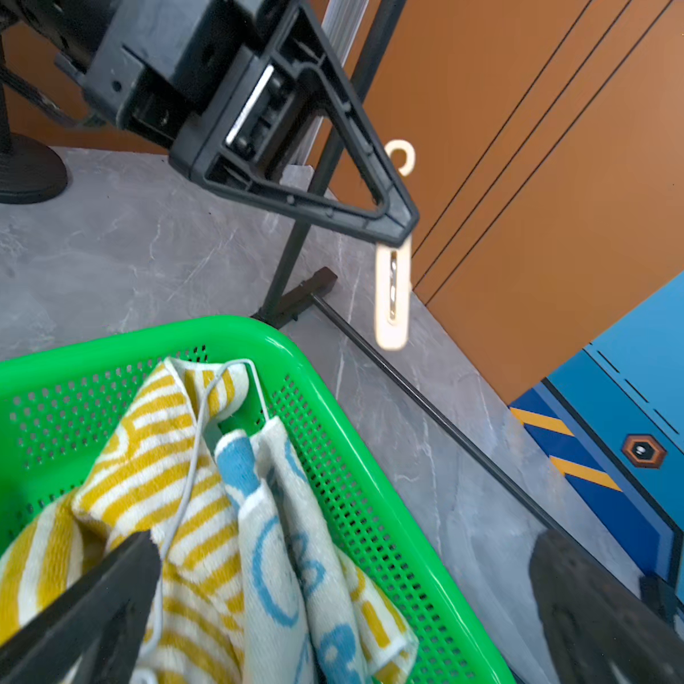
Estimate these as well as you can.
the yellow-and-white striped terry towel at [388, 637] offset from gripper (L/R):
28 mm to the right
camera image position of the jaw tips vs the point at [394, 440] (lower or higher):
Lower
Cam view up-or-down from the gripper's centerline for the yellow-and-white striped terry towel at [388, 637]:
Down
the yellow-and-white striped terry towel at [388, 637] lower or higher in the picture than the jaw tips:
Lower
